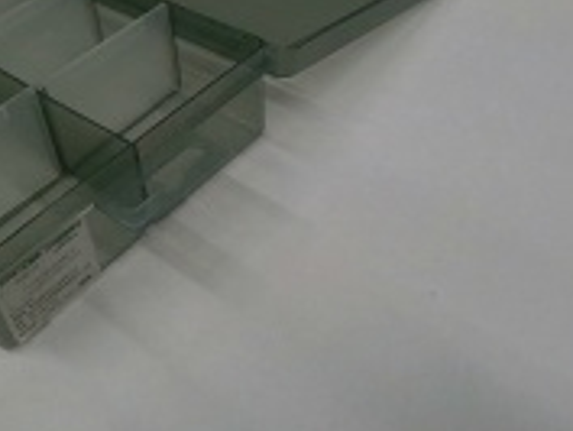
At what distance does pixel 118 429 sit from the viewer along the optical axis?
192 millimetres

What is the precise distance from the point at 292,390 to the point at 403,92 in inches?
5.47

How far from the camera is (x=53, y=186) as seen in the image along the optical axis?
252 mm

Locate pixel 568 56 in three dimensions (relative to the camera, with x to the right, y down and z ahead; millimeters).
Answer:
(114, -65, 301)

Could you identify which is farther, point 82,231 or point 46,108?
point 46,108

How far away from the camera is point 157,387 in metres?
0.201

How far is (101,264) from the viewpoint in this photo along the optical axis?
8.78 inches

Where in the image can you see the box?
(1, 108)

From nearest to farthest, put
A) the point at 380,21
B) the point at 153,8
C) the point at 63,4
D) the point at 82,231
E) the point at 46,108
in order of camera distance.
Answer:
the point at 82,231 → the point at 46,108 → the point at 153,8 → the point at 63,4 → the point at 380,21

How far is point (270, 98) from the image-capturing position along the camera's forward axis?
0.946 ft

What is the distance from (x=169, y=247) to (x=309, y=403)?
72 mm

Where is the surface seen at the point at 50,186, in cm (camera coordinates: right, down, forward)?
(-8.8, -1.1, 25.2)

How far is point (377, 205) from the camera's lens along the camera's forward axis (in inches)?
9.73

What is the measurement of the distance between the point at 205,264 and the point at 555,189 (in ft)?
0.398

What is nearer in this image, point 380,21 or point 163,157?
point 163,157

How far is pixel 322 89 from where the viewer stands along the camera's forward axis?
29.2 cm

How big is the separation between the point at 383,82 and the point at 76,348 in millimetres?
163

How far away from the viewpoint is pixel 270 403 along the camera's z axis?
0.198 metres
